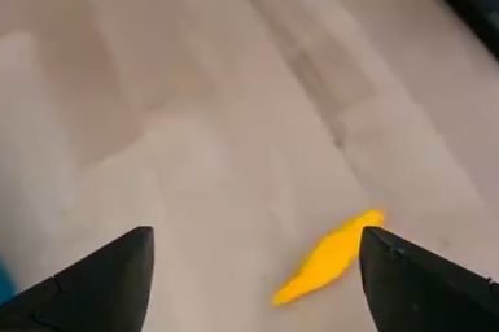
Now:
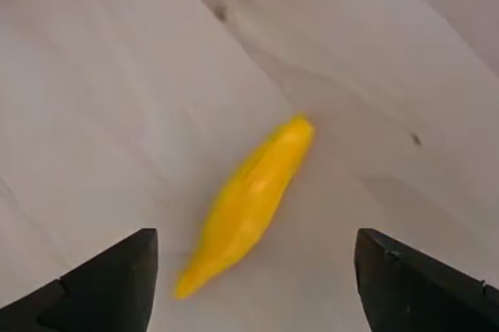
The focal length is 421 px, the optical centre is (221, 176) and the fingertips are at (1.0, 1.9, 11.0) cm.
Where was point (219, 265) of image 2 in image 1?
[306, 288]
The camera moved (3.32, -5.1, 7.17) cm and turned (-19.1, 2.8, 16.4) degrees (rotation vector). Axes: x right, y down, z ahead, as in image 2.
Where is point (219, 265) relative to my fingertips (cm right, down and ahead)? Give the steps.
Same point in image 1: (306, 288)
Lens distortion: small
With the camera's turn undone = (306, 288) rotated by (19.1, -2.8, -16.4) degrees = (291, 122)
Disparity in y = 122 − 265 = -143 px
Pixels from centre = 122 − 176 = -54 px
Depth = (focal length × move down − pixels from centre × move ahead) ÷ disparity = (421 × (-5.1) − (-54) × 7.17) ÷ (-143) = (-2147.1 − (-387.18)) ÷ (-143) = -1759.92 ÷ (-143) = 12.3 cm
Right of the camera = (x − centre x) × depth ÷ focal length = (219 − 221) × 12.3 ÷ 421 = -0.1 cm
Down from the camera = (y − centre y) × depth ÷ focal length = (265 − 176) × 12.3 ÷ 421 = 2.6 cm
Offset = (right, down, depth) − fingertips = (-0.1, 2.6, 12.3) − (1.0, 1.9, 11.0) = (-1.1, 0.7, 1.3) cm
Is that point where the fingertips would close? maybe
